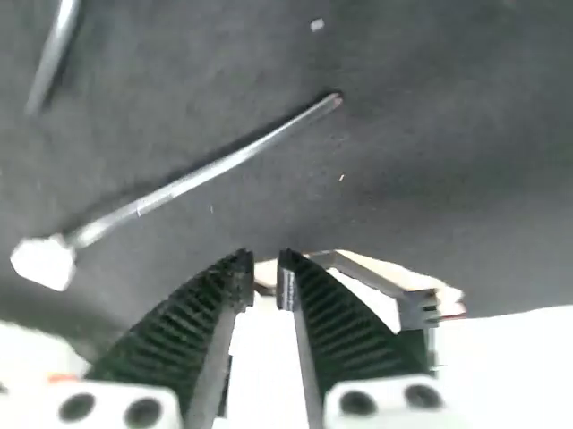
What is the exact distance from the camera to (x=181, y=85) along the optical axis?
0.400 ft

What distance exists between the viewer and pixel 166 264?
20.4cm

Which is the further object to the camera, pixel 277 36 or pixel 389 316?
pixel 389 316

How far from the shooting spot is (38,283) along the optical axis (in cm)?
22.7

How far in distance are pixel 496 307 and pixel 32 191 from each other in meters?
0.238

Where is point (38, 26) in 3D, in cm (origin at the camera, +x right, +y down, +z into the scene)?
(-6.9, -5.1, 10.9)

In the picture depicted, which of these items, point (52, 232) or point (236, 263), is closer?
point (236, 263)

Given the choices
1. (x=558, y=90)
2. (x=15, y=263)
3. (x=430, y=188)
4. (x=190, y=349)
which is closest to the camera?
(x=190, y=349)

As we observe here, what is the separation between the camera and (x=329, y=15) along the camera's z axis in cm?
10.4

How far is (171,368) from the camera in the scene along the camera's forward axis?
0.085 meters

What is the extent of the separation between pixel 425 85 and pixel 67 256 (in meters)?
0.180

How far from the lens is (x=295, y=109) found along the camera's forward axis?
0.127 meters

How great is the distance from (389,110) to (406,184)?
36 millimetres

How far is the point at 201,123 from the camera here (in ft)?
0.437

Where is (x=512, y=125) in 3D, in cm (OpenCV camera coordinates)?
(7.0, -2.9, 13.0)

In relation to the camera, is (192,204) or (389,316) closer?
(192,204)

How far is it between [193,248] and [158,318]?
0.094m

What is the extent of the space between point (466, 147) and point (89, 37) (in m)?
0.121

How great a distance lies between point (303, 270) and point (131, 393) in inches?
2.31

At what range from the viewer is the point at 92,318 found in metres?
0.261

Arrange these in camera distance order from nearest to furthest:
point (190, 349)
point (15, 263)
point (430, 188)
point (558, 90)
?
point (190, 349) < point (558, 90) < point (430, 188) < point (15, 263)

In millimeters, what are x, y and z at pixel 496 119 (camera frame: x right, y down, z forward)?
(64, -30, 129)

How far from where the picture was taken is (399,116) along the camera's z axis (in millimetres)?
128
